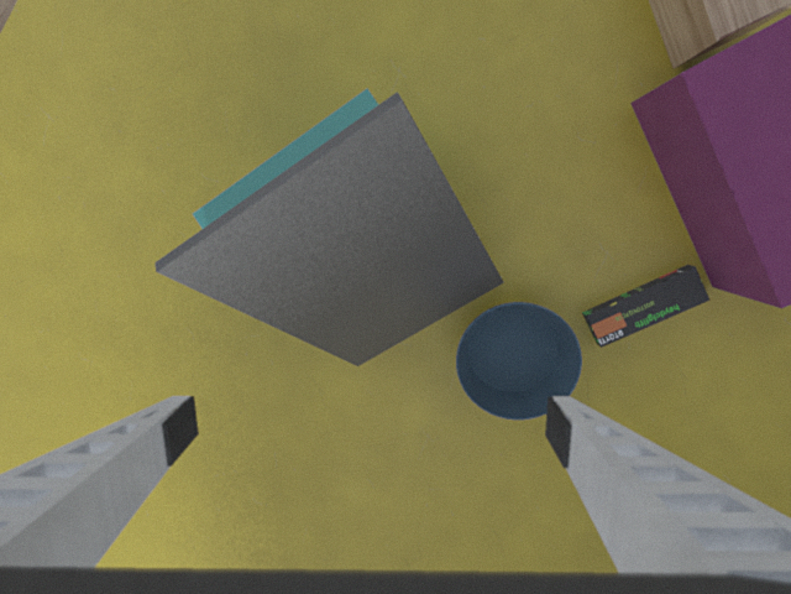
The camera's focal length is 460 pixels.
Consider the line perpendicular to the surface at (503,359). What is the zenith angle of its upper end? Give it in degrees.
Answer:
0°
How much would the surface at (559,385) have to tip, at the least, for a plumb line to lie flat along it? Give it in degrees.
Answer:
16°
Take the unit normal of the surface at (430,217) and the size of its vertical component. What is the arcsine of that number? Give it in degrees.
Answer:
37°
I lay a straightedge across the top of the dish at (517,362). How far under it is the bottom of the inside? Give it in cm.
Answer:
3.5 centimetres
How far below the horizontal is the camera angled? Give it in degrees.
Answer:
77°
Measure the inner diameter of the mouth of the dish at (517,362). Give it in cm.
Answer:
10.1 centimetres
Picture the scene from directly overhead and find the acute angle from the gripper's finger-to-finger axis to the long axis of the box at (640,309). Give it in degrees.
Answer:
28°
